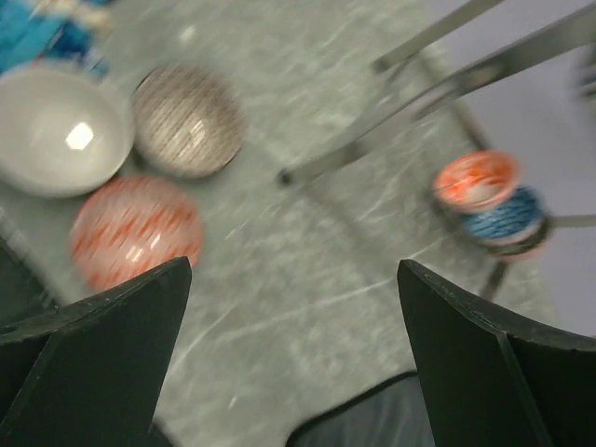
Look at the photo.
Sideways direction for the cream-white bowl at (67,125) to reach alignment with the gripper, in image terms: right.
As the camera sees it, getting the cream-white bowl at (67,125) to the brown-grey patterned bowl at (187,114) takes a move of 10.4 cm to the right, 2.8 cm up and 5.9 cm forward.
